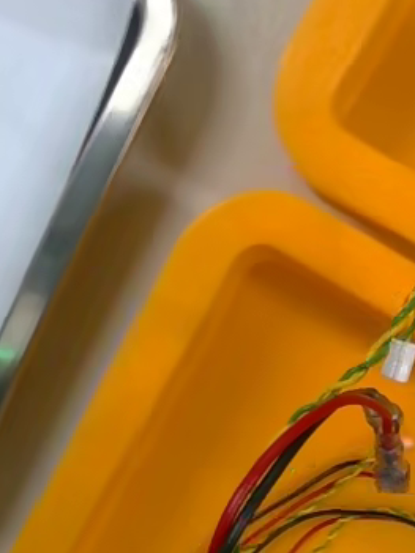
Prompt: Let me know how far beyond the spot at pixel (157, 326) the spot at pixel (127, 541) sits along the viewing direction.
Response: about 7.1 cm

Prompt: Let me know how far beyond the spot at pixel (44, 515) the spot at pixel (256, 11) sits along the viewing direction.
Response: about 5.4 cm

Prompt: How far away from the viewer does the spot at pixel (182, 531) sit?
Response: about 24.4 cm

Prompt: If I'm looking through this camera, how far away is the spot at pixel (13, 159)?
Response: about 24.3 cm

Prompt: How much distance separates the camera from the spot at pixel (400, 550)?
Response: about 23.4 cm

